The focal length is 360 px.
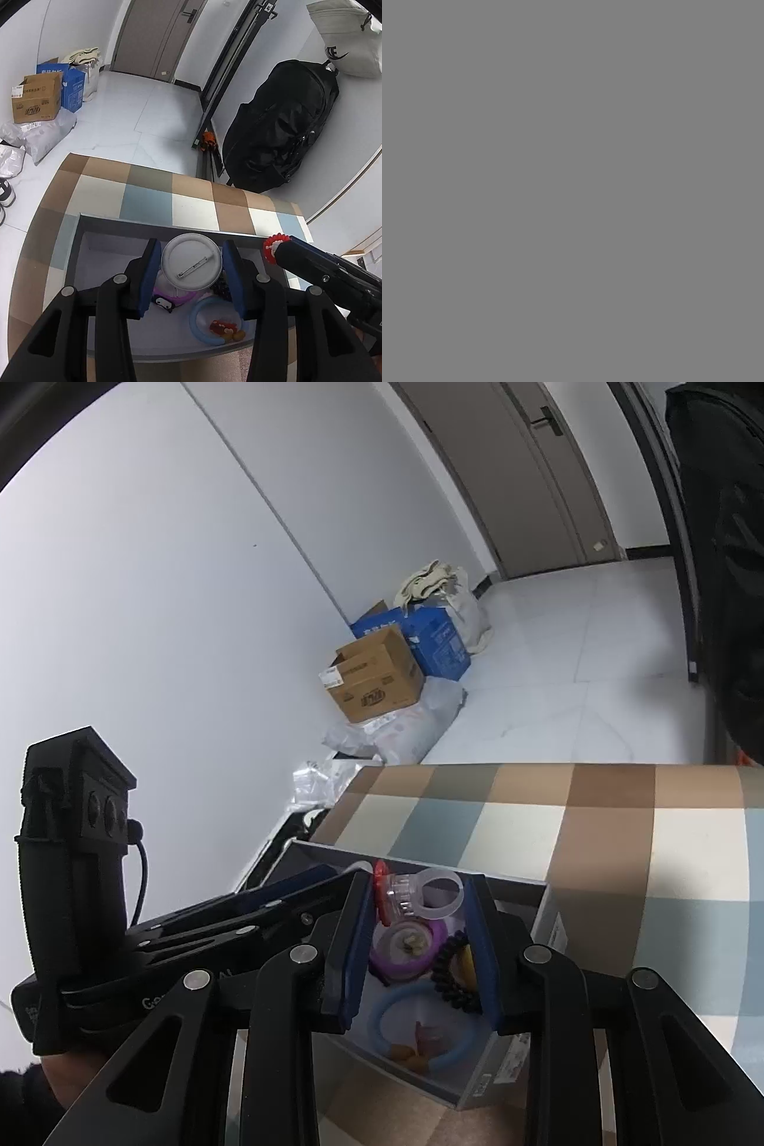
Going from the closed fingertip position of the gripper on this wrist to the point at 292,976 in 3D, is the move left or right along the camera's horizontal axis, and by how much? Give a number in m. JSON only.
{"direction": "left", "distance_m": 0.035}

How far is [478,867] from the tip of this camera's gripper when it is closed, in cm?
11.4

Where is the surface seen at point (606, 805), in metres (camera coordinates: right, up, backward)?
(0.144, -0.025, -0.201)

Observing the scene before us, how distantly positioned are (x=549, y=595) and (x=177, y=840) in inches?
76.58

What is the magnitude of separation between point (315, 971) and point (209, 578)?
3.803 feet

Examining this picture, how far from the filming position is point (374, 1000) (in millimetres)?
184

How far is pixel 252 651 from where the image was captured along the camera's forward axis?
1.040 meters

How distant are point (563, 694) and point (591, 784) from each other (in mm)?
889

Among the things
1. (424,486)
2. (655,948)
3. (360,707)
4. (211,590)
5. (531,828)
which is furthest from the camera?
(424,486)

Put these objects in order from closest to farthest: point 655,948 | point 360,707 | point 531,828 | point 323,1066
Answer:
point 655,948
point 323,1066
point 531,828
point 360,707

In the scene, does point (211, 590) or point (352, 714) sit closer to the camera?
point (211, 590)

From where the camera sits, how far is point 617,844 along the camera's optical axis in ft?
0.584

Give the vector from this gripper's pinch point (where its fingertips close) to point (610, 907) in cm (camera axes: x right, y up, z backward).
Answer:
(10.6, -3.0, -2.9)

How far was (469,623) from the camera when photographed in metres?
1.411

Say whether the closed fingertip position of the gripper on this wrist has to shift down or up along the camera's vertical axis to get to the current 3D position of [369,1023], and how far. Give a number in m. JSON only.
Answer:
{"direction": "down", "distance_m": 0.090}

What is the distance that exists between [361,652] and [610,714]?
2.444ft

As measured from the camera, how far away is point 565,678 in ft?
3.387

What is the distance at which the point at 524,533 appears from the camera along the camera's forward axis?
1834mm

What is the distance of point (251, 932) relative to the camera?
10.6 centimetres

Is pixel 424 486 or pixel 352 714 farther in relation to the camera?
pixel 424 486

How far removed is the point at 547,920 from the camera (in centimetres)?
12.2

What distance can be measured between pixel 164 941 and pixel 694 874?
0.253 meters

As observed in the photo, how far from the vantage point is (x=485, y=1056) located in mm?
87

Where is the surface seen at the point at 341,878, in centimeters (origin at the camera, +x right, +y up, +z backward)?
(-1.8, -4.9, -15.1)

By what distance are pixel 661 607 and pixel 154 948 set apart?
5.537 feet

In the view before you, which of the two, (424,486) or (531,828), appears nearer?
(531,828)

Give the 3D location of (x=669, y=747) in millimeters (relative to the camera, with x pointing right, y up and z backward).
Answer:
(651, 52, -639)
